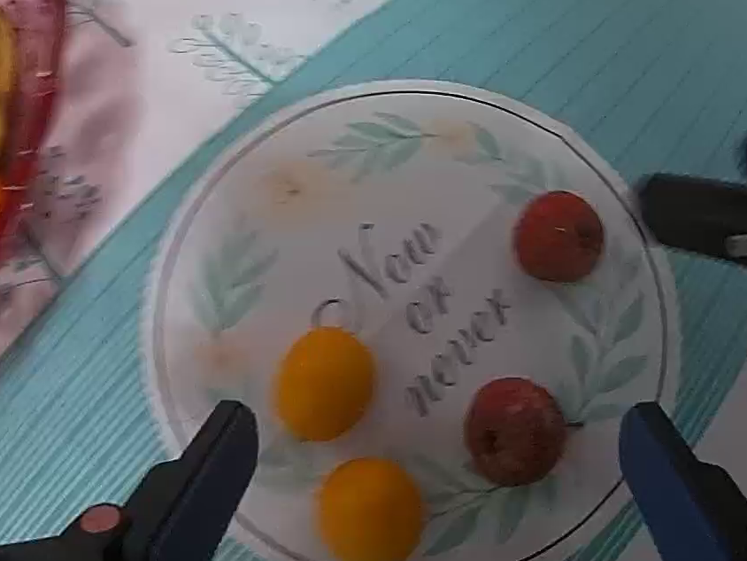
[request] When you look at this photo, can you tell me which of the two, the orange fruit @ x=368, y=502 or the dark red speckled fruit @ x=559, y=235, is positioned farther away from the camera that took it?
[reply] The dark red speckled fruit
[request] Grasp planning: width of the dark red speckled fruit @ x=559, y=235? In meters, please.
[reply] 0.032 meters
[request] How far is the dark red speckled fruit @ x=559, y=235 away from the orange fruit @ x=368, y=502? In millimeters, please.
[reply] 103 millimeters
